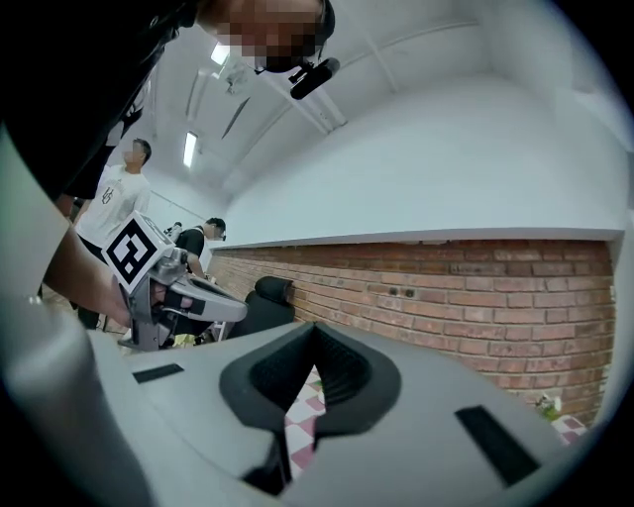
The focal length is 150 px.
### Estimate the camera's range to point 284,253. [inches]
50.4 inches

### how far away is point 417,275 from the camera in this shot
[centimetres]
57.8 centimetres

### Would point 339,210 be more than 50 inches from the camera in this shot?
No

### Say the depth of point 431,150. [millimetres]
579 millimetres

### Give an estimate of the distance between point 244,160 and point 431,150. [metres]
3.212 metres

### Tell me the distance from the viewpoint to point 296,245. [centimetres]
111.8 centimetres

